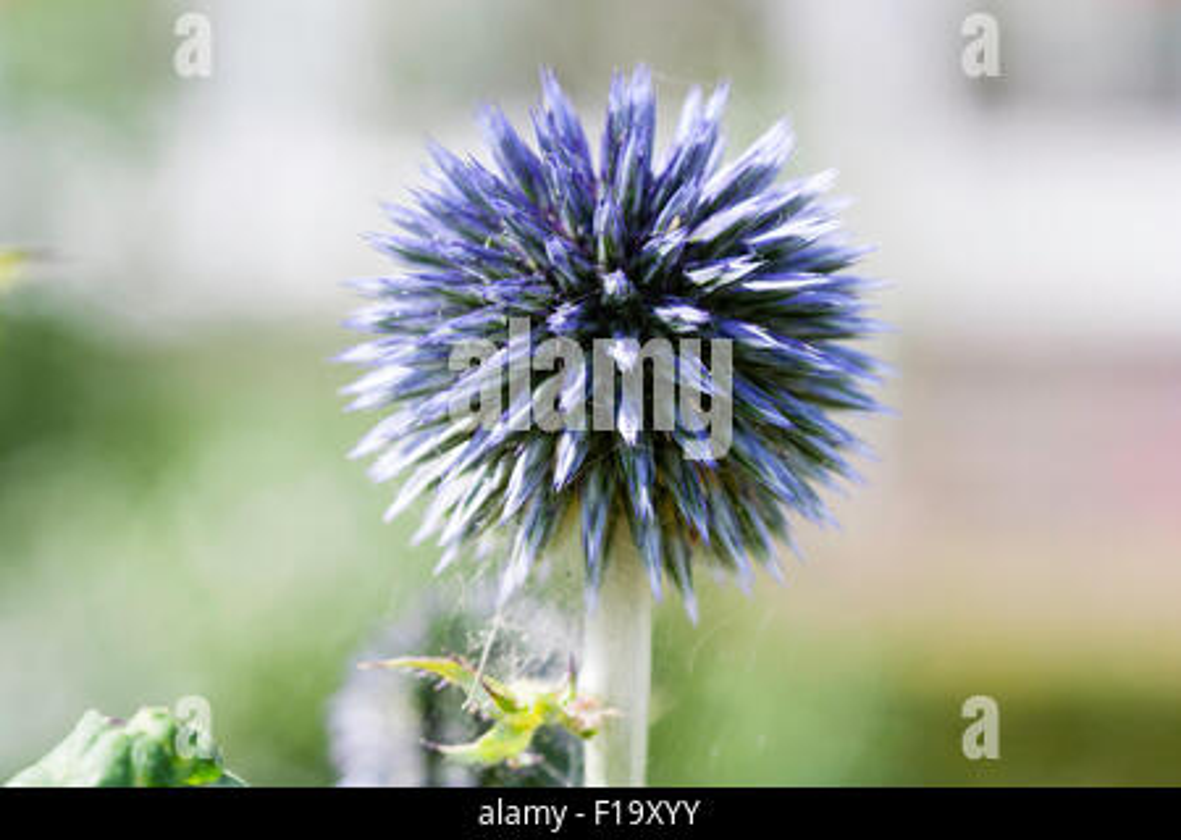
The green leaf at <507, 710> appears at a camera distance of 11.7 centimetres.
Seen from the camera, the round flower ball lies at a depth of 12.4 centimetres.
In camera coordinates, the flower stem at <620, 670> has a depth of 12.5 centimetres.
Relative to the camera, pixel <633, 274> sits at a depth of 12.7 centimetres.
